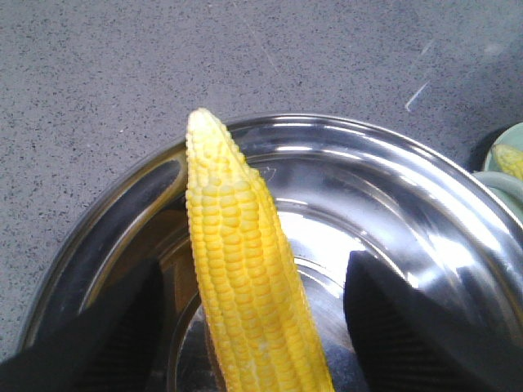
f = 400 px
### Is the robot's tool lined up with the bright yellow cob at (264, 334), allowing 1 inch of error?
No.

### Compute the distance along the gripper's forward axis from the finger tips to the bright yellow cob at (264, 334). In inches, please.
0.7 inches.

